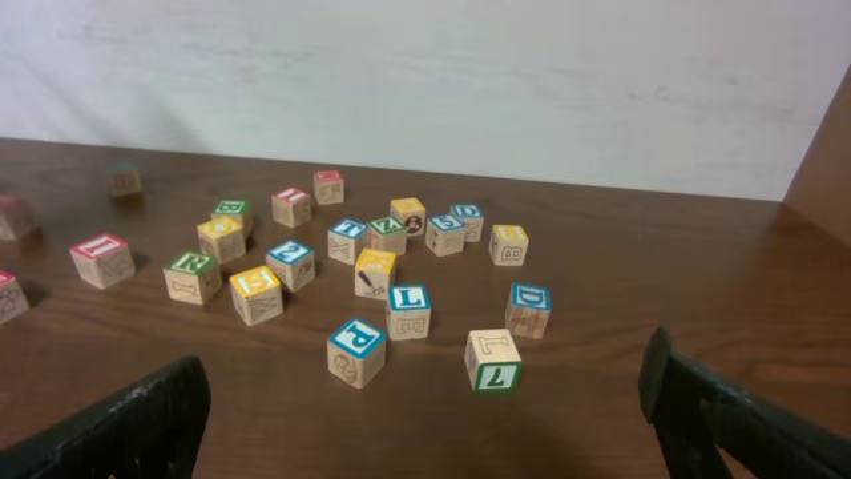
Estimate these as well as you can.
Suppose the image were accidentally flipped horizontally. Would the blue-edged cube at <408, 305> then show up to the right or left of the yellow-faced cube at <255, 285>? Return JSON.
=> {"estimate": "left"}
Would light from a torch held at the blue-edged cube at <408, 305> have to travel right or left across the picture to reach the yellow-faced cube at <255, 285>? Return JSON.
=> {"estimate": "left"}
